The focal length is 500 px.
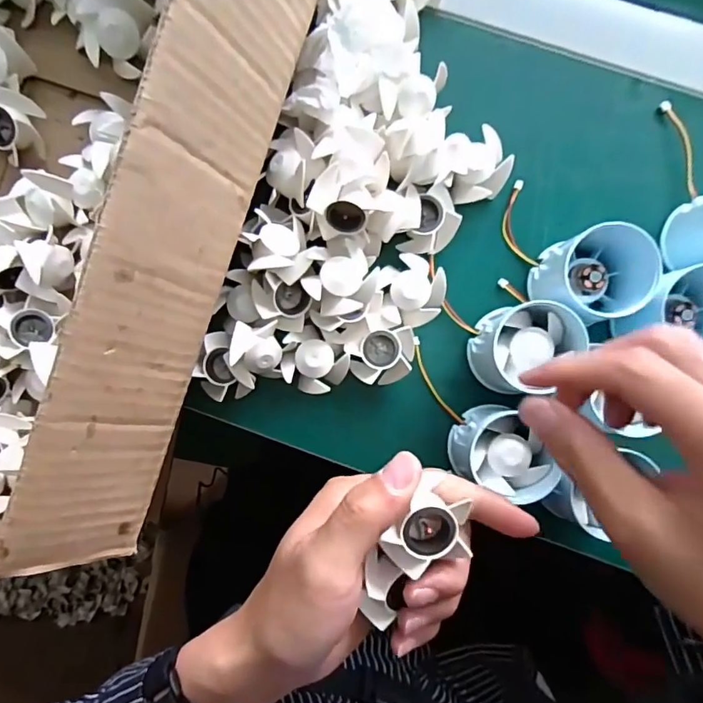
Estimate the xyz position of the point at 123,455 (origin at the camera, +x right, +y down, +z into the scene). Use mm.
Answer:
(-121, 55, 252)

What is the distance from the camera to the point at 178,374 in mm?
267

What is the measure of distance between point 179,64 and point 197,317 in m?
0.116

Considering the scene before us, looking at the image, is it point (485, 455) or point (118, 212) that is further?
point (485, 455)

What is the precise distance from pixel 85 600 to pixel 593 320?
1135 millimetres

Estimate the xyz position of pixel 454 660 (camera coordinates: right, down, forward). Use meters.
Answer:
(0.093, 0.285, 0.454)

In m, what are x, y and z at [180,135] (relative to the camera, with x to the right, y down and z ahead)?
(-0.079, -0.097, 0.228)

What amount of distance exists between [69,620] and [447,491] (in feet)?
3.572

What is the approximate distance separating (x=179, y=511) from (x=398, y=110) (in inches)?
22.88

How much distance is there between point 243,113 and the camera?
25.6cm

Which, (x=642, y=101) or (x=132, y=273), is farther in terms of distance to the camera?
(x=642, y=101)

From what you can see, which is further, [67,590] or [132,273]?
[67,590]

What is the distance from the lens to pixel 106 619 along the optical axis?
39.85 inches

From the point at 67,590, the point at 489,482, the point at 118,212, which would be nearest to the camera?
the point at 118,212

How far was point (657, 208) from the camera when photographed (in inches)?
13.31

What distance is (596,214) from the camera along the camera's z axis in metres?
0.334

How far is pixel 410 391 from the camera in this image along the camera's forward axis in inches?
13.10

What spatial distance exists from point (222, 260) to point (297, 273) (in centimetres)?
4.6

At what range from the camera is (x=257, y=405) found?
33.0 centimetres

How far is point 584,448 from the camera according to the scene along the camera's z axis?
213 millimetres

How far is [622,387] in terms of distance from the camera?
0.199 meters

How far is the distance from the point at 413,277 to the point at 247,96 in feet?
0.455

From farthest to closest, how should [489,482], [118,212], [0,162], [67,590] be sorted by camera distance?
1. [67,590]
2. [0,162]
3. [489,482]
4. [118,212]
